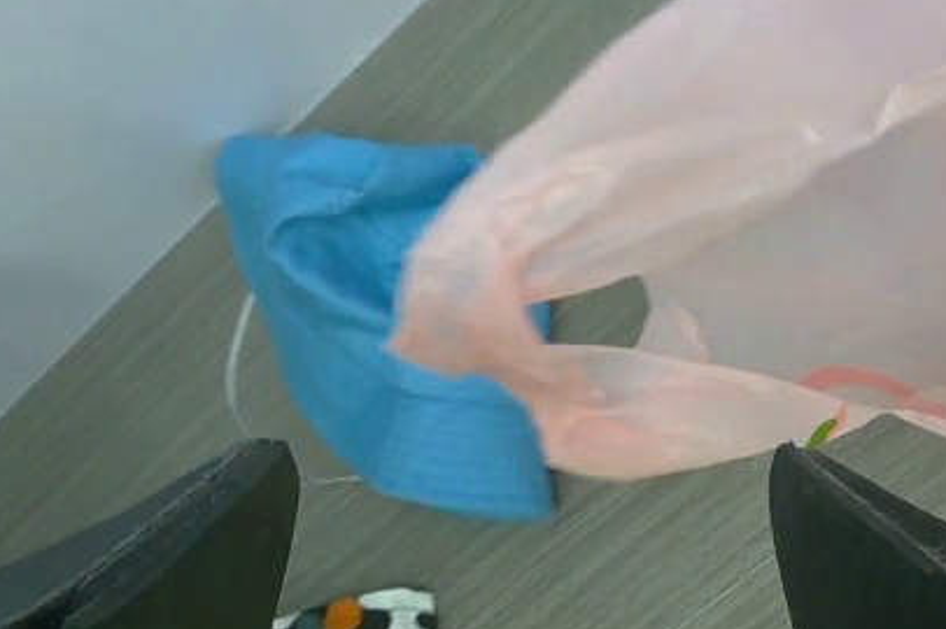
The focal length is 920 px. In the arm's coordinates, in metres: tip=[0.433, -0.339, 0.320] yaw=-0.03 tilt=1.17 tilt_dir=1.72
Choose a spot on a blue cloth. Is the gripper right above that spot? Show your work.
Blue cloth: at (329, 210)
Where the gripper would land: (786, 540)
Error right in the picture ≈ -0.200 m
Error up in the picture ≈ 0.161 m
Picture right, in the arm's axes = (cos(yaw), sin(yaw)) = (cos(-0.03), sin(-0.03)) = (1.000, -0.030)
Picture up, in the arm's axes = (-sin(yaw), cos(yaw)) = (0.030, 1.000)
Move = error right · picture right + error up · picture up = -0.200 · (1.000, -0.030) + 0.161 · (0.030, 1.000) = (-0.195, 0.167) m
New position = tip + move = (0.433, -0.339) + (-0.195, 0.167) = (0.238, -0.172) m
Distance to move = √((-0.195)² + 0.167²) = 0.257 m
Lined up (within 0.02 m)? 0.257 ≥ 0.02, so no
